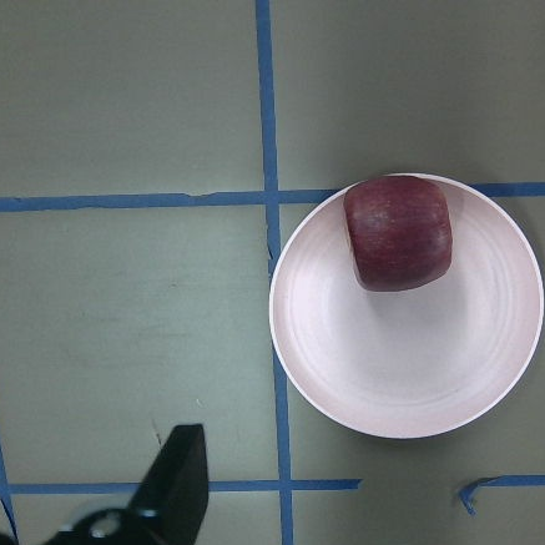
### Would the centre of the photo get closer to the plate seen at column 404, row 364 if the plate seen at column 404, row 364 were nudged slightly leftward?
yes

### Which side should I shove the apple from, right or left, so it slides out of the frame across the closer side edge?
left

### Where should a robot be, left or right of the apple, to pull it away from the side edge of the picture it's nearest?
left

